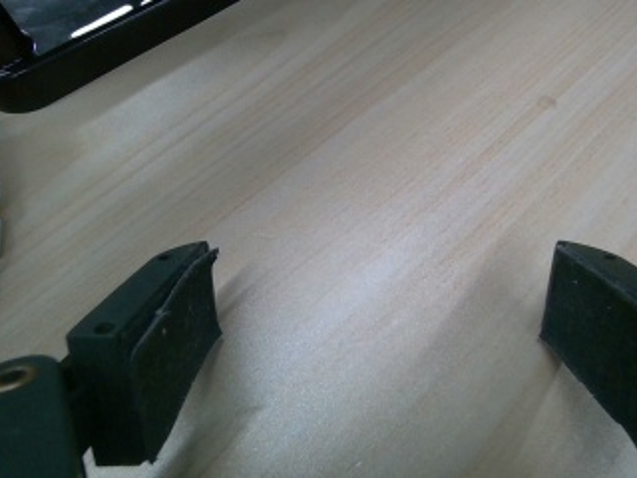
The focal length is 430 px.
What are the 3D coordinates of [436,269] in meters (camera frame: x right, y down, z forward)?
(0.031, 0.008, 0.110)

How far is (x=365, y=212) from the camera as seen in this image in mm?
119

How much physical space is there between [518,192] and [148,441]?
0.355ft

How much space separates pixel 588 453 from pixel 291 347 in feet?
0.22

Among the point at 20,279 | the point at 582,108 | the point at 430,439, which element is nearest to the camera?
the point at 430,439

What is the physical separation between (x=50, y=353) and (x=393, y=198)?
9.4cm

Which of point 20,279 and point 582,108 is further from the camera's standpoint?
point 582,108

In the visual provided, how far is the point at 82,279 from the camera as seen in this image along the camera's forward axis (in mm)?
112

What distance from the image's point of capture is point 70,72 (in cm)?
14.1

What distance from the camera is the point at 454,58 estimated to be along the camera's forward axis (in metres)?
0.15

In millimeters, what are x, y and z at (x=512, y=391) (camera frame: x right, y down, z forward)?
(44, 34, 95)

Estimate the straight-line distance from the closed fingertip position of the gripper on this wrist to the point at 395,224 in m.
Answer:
0.01

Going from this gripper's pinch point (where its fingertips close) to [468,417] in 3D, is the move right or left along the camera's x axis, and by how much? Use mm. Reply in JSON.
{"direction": "right", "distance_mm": 18}

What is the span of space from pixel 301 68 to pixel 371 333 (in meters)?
0.09

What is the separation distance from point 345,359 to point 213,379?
30mm

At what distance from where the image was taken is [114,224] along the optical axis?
0.394 feet

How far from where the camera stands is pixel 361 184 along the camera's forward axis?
0.406 ft

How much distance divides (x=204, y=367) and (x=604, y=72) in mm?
156

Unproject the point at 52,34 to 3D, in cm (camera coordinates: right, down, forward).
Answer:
(-8.3, -6.4, 13.9)

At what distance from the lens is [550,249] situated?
0.11m

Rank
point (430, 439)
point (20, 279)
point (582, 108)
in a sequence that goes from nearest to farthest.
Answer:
point (430, 439) → point (20, 279) → point (582, 108)

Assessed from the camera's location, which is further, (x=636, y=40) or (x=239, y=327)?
(x=636, y=40)

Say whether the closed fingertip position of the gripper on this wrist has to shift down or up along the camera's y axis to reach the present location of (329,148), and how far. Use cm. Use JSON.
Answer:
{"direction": "up", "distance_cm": 3.5}

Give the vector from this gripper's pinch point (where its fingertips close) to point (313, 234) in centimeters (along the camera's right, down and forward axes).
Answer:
(-1.6, -0.9, 0.4)

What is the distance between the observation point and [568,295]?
0.08 metres

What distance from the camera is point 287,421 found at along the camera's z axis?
95 mm
